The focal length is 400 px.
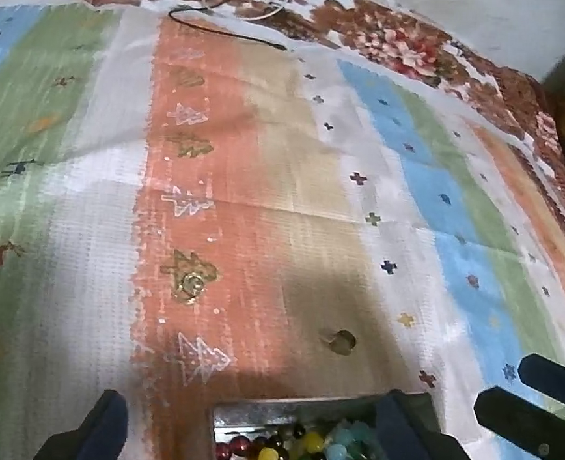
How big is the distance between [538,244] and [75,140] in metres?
0.696

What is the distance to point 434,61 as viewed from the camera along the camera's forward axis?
35.48 inches

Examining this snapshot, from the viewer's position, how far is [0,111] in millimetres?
313

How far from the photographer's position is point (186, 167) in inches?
13.77

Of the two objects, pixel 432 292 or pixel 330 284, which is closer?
pixel 330 284

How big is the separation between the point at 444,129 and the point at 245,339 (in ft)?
2.010

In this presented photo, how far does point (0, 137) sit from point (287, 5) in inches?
25.51

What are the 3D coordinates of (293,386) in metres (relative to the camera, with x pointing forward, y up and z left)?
(0.260, -0.106, -0.009)

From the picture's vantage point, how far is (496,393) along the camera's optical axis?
0.136 metres

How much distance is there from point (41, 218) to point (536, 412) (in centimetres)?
32.2

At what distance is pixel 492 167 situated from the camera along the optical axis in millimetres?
712

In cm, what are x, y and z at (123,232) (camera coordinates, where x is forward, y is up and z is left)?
(28.3, 0.0, 11.8)

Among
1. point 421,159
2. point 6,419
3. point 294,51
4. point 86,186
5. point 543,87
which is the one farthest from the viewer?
point 543,87

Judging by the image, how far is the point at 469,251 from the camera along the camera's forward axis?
463 millimetres

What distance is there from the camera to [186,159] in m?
0.352

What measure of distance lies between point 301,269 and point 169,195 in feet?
0.412

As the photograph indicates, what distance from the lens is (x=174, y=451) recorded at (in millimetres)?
198

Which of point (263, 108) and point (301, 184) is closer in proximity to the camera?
point (301, 184)

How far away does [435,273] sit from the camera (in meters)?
0.401

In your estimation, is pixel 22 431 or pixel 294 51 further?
pixel 294 51

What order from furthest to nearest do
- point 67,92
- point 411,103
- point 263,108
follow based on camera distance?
point 411,103, point 263,108, point 67,92

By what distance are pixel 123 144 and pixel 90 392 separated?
8.49 inches

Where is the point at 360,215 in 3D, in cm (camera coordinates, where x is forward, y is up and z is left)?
(41.0, 1.6, -8.1)
